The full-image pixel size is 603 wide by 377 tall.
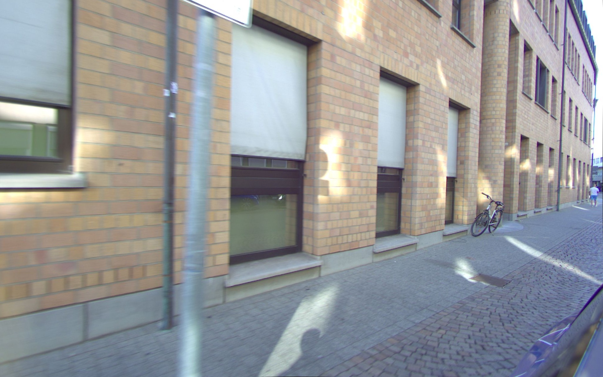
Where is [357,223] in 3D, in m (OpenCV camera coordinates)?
(1.03, 0.63, 5.34)

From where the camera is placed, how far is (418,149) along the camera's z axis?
6.70 meters

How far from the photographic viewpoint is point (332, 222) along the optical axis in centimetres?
489

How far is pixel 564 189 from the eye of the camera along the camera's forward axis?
19.7m

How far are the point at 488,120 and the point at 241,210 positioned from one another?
978cm

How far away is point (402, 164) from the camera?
6782 millimetres

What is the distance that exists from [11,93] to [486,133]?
11.9 meters

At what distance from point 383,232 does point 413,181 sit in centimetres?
131

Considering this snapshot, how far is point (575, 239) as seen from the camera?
8545mm

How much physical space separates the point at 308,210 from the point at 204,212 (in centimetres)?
187

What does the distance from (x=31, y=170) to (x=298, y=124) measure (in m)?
3.20

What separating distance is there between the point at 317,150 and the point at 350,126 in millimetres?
786

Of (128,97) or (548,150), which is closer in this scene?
(128,97)

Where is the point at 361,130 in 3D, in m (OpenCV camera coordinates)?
(1.08, -0.89, 5.29)

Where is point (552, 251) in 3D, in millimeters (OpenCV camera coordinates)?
(5832, 1467, 7134)

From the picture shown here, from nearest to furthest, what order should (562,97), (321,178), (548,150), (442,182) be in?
1. (321,178)
2. (442,182)
3. (548,150)
4. (562,97)

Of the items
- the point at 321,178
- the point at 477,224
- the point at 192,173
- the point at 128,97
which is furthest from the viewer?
the point at 477,224

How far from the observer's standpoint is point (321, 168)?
473cm

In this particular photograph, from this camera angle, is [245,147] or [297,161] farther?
[297,161]

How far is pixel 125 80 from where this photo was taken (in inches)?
117

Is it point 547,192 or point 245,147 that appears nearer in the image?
point 245,147

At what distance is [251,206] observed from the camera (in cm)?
458

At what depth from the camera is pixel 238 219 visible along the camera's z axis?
174 inches
